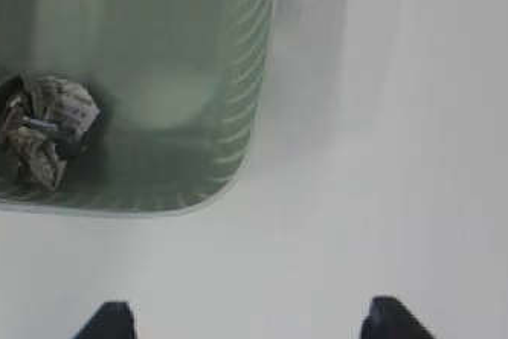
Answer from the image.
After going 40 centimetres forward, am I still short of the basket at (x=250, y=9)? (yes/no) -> No.
